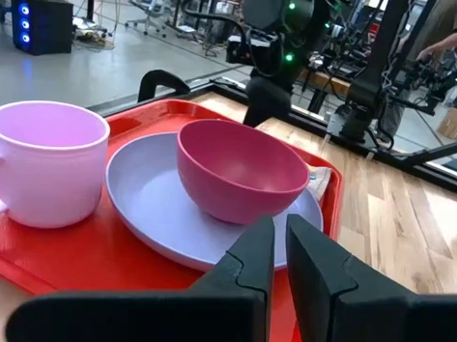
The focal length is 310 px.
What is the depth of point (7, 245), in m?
0.257
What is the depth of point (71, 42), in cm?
322.2
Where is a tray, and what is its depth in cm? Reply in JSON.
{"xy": [88, 256], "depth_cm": 27.4}
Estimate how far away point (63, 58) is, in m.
3.047
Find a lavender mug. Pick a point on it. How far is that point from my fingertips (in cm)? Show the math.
Where the fingertips would meet: pixel (283, 232), depth ~ 11.0 cm
Lavender mug: pixel (49, 134), depth ~ 29.6 cm
Ahead = object depth - fingertip depth = 29.6 - 11.0 = 18.6 cm
Right of the fingertips ~ -20.5 cm
Down from the fingertips ~ -6.0 cm
Distance = sqrt(ahead**2 + right**2 + down**2) = sqrt(18.6**2 + (-20.5)**2 + (-6.0)**2) = 28.3 cm
